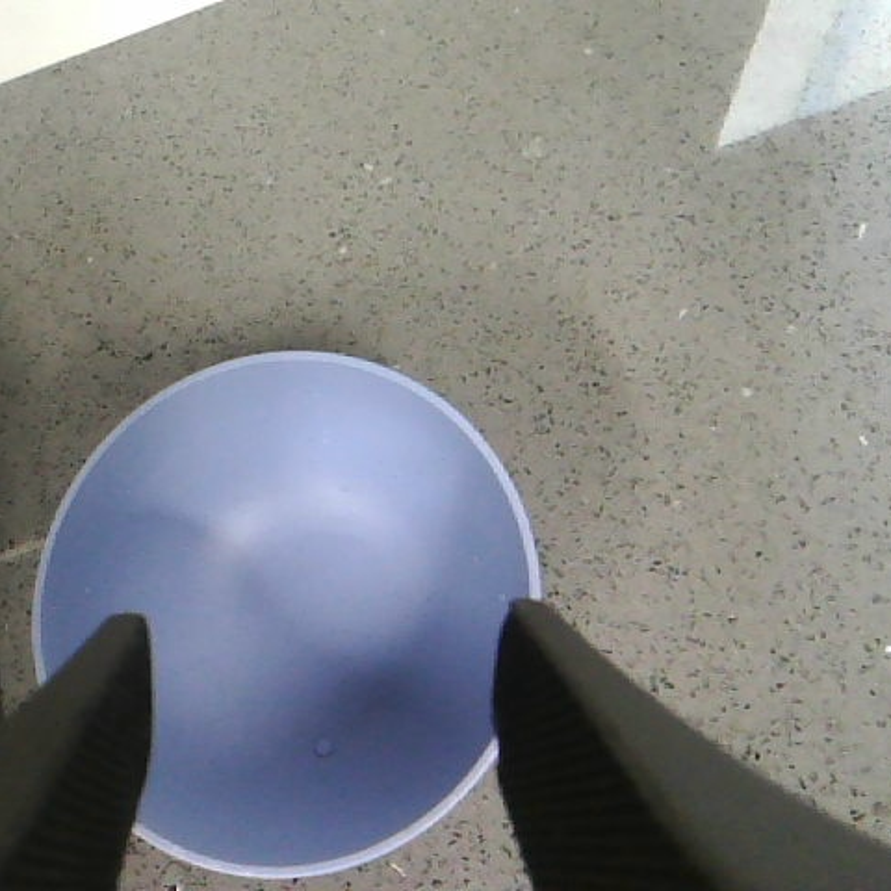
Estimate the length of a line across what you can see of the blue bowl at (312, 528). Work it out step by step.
True size ~ 15.0 cm
Edge pixels: (159, 396), (431, 824)
Size in pixels = sqrt((431 - 159)**2 + (824 - 396)**2) = 507 px
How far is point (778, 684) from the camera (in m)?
0.300
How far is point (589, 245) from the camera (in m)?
0.366
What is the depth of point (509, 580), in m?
0.265
